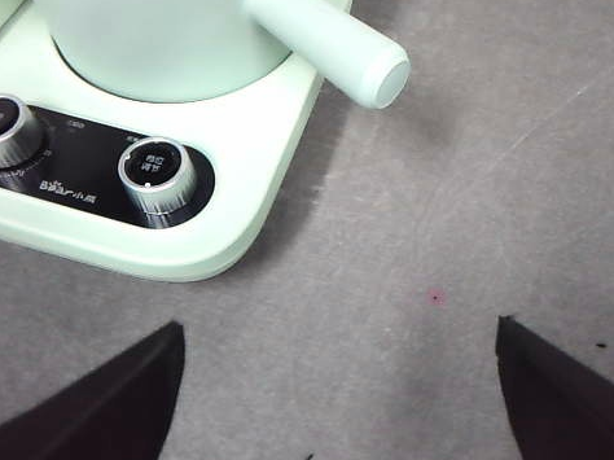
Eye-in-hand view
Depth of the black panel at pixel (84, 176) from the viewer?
29.8 cm
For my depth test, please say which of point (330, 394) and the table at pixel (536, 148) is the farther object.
The table at pixel (536, 148)
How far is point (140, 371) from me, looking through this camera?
10.2 cm
